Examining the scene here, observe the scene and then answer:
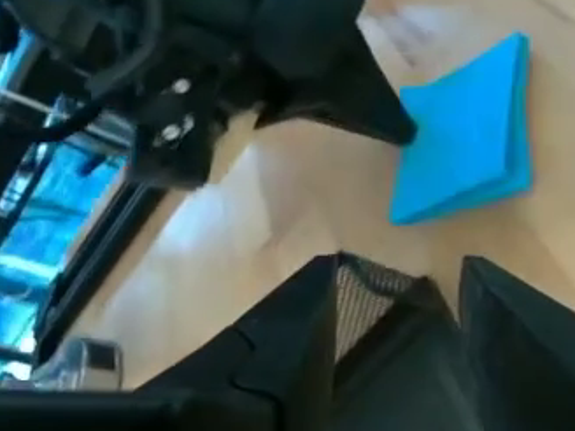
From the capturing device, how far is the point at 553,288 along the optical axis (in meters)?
0.200

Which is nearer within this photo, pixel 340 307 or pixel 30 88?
pixel 340 307

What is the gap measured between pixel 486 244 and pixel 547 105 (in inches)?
2.55

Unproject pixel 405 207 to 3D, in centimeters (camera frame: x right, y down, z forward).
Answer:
(5.9, -0.4, 27.5)

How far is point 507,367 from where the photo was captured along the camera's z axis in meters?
0.079

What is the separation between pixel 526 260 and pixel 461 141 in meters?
0.068

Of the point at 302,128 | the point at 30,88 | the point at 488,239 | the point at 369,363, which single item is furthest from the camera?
the point at 30,88

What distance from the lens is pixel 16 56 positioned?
2.697 feet

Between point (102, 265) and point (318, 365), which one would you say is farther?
point (102, 265)

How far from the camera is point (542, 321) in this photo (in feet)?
0.245

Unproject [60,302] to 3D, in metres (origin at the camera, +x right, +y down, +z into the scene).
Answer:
(-0.255, 0.097, 0.680)

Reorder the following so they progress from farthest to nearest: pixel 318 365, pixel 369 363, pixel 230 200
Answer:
pixel 230 200 → pixel 369 363 → pixel 318 365

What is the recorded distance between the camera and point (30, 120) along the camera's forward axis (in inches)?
33.18

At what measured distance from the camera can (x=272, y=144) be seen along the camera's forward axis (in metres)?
0.429

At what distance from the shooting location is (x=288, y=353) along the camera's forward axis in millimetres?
68

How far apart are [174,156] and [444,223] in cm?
12.3

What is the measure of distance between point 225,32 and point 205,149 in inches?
2.01

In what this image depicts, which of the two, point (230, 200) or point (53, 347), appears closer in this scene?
point (230, 200)

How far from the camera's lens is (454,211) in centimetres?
25.2

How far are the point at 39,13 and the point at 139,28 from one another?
0.244 meters

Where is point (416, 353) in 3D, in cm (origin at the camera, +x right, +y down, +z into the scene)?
(5.6, 5.9, 24.2)

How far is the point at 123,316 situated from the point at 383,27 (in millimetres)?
357

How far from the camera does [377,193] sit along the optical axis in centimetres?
30.4
